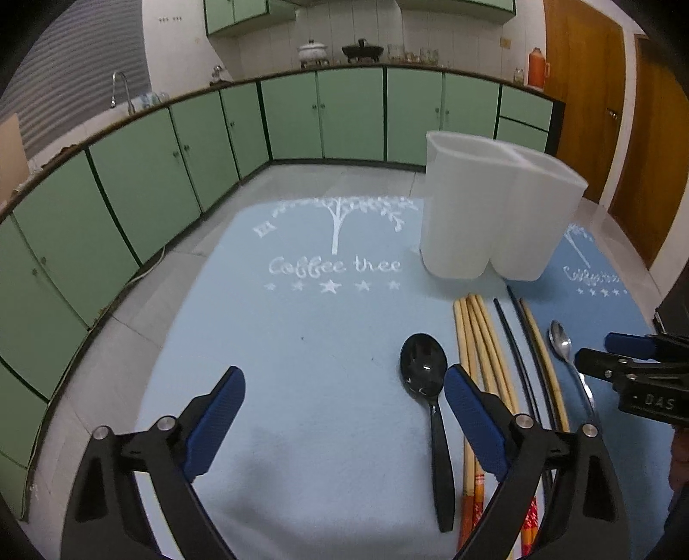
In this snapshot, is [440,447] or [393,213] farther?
[393,213]

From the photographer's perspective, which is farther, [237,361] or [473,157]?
[237,361]

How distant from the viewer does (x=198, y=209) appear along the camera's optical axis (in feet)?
4.346

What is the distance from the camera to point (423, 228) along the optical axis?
0.801ft

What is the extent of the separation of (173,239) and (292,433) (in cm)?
155.4

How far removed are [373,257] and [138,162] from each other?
1.299 m

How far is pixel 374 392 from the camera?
170 millimetres

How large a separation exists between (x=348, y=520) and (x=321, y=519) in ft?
0.053

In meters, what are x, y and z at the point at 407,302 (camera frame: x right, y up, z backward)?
(0.054, -0.008, -0.222)

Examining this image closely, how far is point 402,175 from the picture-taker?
5.356ft

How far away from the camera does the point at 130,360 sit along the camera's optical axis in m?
0.759

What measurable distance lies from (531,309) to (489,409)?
186 mm

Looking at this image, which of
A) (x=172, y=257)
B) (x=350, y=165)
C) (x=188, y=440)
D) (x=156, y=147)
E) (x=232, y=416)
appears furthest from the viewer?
(x=350, y=165)

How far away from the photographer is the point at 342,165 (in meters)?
1.821

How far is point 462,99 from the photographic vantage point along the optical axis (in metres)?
1.183

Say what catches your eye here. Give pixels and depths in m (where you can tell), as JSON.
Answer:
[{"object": "white two-compartment holder", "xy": [495, 215], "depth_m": 0.181}, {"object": "wooden door", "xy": [603, 107]}, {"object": "black spoon", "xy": [424, 366], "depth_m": 0.165}, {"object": "light blue mat", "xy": [301, 345], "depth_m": 0.199}, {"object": "metal spoon", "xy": [559, 340], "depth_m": 0.172}]

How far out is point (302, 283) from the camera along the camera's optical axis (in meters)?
0.244

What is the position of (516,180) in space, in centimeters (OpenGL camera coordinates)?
(12.9, 8.5, -15.5)
